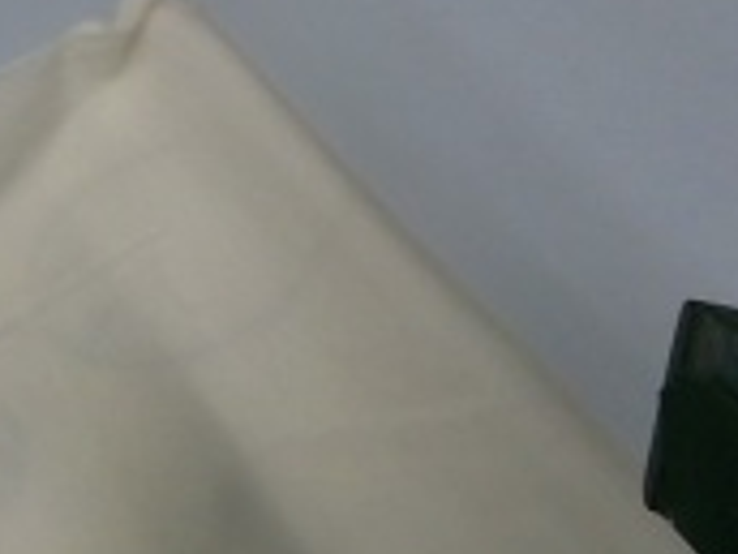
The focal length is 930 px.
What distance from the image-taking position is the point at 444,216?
0.209 metres

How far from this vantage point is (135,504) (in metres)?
0.170

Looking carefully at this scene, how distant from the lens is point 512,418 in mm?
187

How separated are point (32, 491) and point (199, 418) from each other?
0.116ft

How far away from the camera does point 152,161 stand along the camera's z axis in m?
0.210

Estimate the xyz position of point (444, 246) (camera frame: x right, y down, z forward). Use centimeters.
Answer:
(1.5, -0.6, 20.5)

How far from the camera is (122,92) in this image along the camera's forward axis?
0.722 ft

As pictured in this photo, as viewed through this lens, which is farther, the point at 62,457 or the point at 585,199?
the point at 585,199

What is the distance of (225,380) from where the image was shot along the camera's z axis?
0.185 meters

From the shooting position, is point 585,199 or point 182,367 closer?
point 182,367

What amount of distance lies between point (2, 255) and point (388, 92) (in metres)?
0.097

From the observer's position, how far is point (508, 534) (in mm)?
176

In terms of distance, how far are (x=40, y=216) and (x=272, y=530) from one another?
8.7 centimetres

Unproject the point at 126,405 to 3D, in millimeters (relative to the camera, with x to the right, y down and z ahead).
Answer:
(-48, 26, 180)

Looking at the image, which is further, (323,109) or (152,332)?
(323,109)

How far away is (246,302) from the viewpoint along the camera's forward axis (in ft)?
0.636

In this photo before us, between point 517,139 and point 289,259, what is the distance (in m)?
0.060

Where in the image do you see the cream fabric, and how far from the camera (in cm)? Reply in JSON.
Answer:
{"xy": [225, 491], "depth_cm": 17.4}
